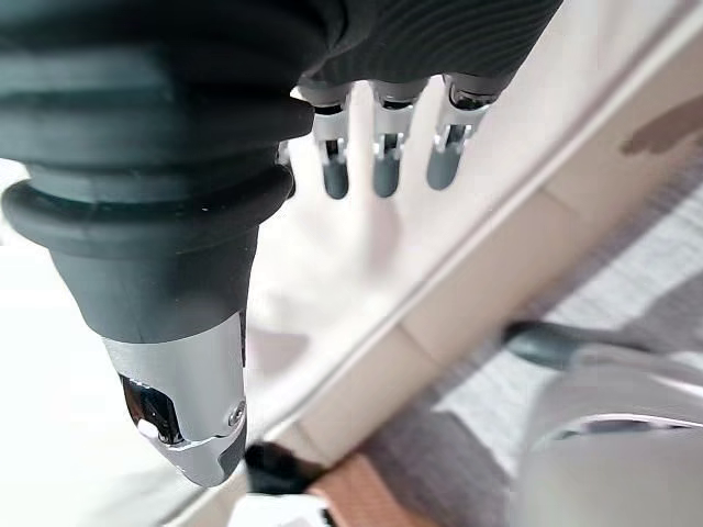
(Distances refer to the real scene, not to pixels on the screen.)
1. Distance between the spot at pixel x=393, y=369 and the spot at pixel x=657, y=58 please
Between the spot at pixel x=393, y=369 and the spot at pixel x=657, y=58, the distance is 400 millimetres.
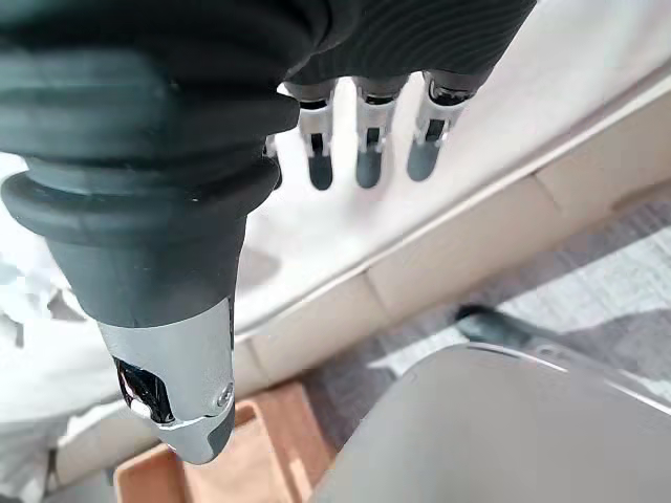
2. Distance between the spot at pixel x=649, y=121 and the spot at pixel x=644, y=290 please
Between the spot at pixel x=649, y=121 and the spot at pixel x=644, y=290, the distance is 339 millimetres.
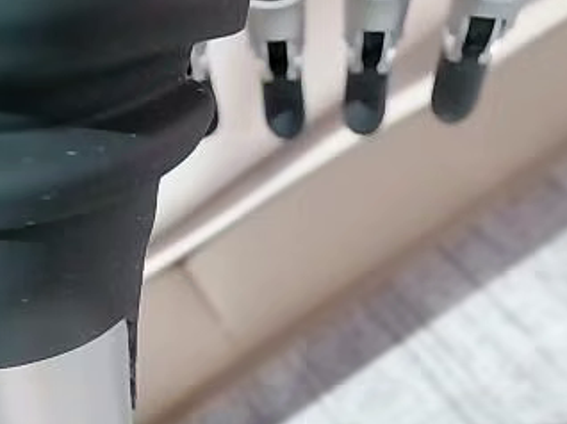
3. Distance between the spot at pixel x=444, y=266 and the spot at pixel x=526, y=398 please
Between the spot at pixel x=444, y=266 and the spot at pixel x=526, y=398, the distance is 160 millimetres.
